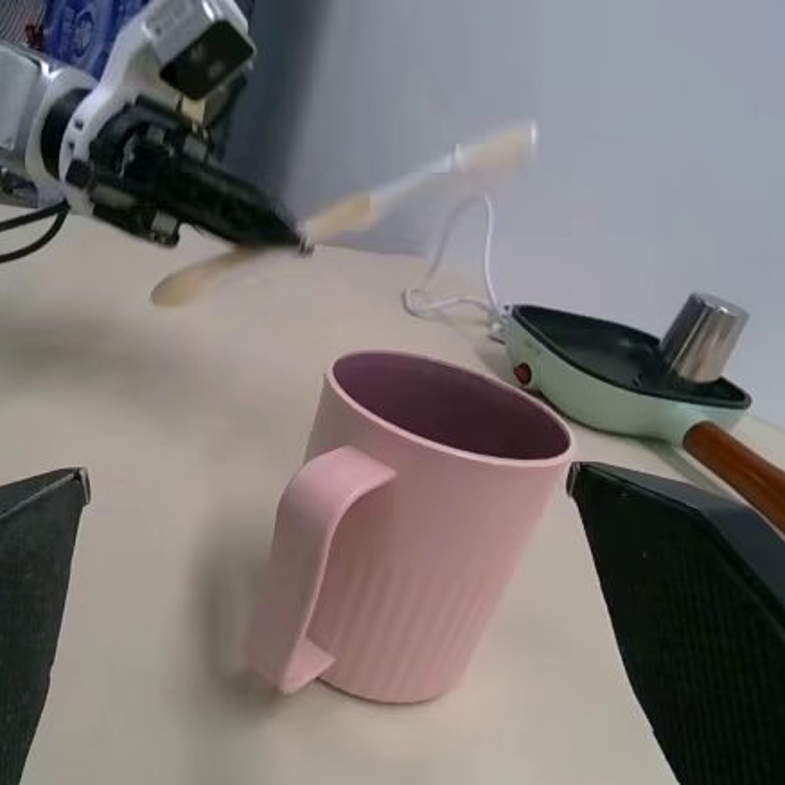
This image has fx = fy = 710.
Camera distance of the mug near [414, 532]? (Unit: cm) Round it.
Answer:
20 cm
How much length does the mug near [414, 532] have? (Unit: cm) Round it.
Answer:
12 cm
